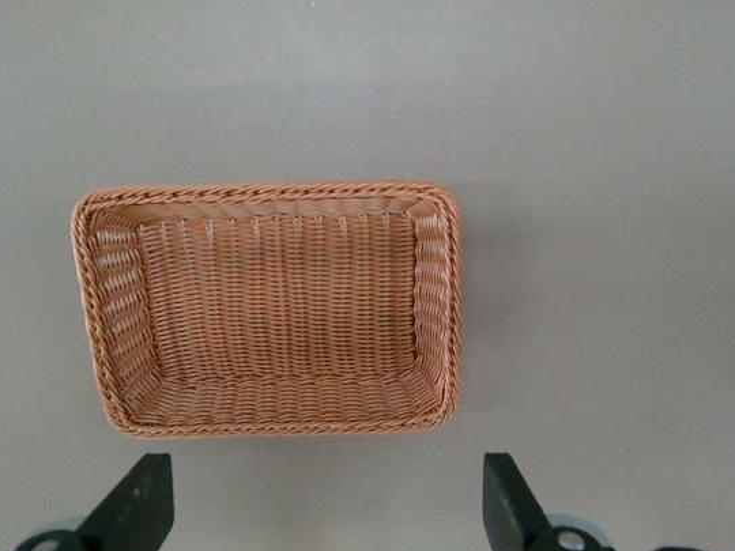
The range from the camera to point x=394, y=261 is 0.528 meters.
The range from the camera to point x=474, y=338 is 0.559 meters.
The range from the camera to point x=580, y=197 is 0.522 meters.
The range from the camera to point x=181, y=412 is 0.528 meters.
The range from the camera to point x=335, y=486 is 0.602 meters.
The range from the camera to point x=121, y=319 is 0.506 meters.
